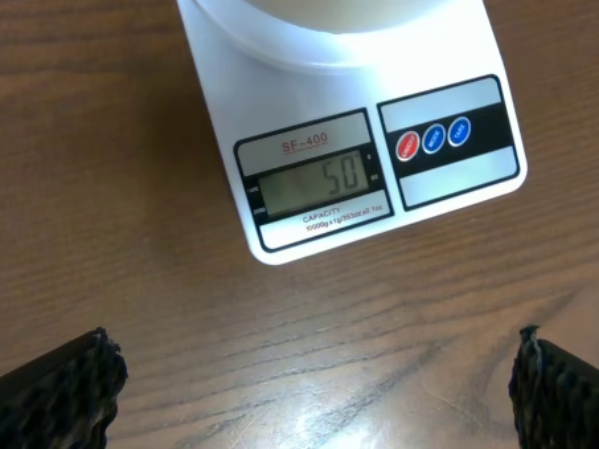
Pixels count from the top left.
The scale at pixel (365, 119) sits 5.6 inches from the gripper's fingertips.
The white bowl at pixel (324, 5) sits 4.4 inches from the gripper's fingertips.
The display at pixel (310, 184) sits 4.8 inches from the gripper's fingertips.
